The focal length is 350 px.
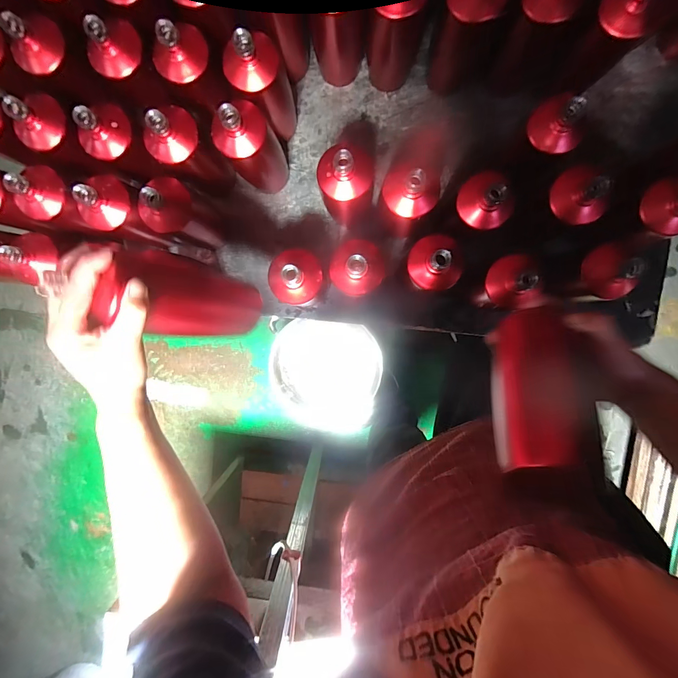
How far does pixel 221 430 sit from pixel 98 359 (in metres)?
1.041

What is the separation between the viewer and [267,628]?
1.685 ft

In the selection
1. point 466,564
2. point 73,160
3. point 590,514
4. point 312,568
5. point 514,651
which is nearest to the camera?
point 514,651

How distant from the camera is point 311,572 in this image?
1134mm

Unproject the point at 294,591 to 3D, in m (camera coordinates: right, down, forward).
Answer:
(-0.076, 0.433, 0.593)

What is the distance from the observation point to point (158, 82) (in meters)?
0.511

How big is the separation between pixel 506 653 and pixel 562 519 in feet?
0.951

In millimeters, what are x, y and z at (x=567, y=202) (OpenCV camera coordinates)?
(305, -182, 461)

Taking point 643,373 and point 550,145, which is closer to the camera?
point 643,373

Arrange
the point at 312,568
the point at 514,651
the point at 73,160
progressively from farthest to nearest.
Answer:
the point at 312,568
the point at 73,160
the point at 514,651

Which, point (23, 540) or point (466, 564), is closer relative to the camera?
point (466, 564)

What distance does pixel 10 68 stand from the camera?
0.501m

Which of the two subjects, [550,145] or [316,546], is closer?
[550,145]

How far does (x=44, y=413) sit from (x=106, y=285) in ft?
4.461

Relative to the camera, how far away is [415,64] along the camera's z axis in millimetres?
604

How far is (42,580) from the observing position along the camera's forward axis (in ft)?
4.420

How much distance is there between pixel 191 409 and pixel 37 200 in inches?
35.34

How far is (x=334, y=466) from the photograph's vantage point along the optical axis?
4.138 ft

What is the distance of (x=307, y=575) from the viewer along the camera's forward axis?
3.700 feet

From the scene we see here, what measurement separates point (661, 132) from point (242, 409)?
1294mm

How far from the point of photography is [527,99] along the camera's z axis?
564 millimetres

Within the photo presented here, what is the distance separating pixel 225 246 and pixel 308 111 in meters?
0.291

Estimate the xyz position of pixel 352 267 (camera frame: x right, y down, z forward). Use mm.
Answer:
(19, -98, 475)
